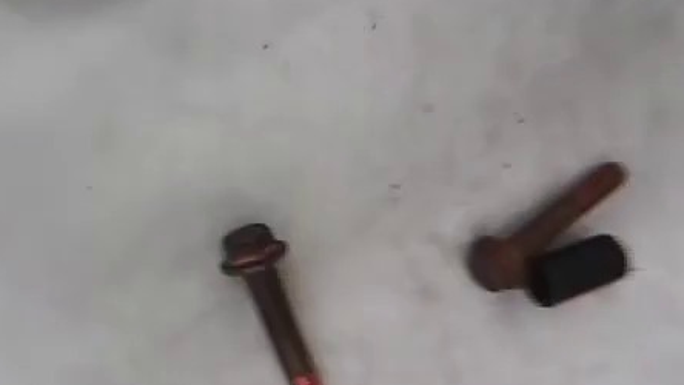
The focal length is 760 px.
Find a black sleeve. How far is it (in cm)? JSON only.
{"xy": [575, 268], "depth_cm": 25.7}
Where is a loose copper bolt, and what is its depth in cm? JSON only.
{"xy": [281, 333], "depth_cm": 22.9}
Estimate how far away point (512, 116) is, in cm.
26.6
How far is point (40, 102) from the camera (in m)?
0.207
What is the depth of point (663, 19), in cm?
28.9
